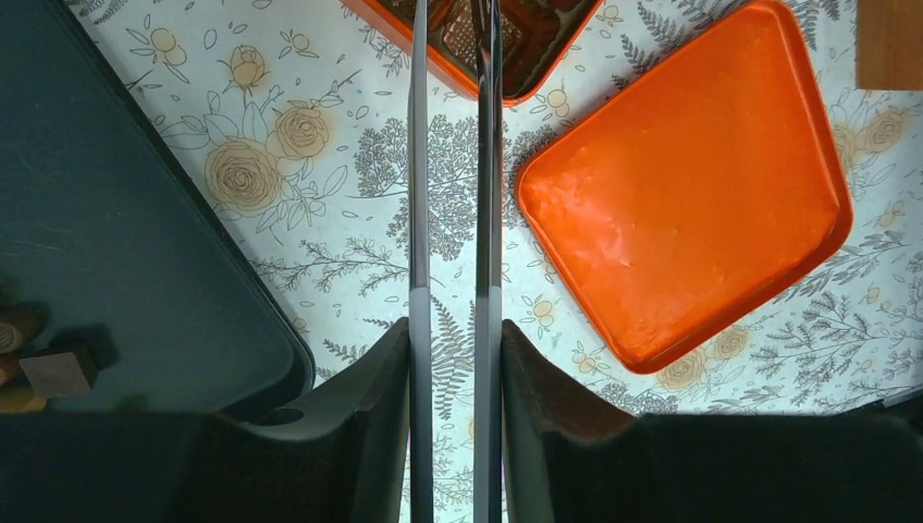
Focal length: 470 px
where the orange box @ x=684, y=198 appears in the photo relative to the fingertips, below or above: above
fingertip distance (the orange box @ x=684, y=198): 0.214 m
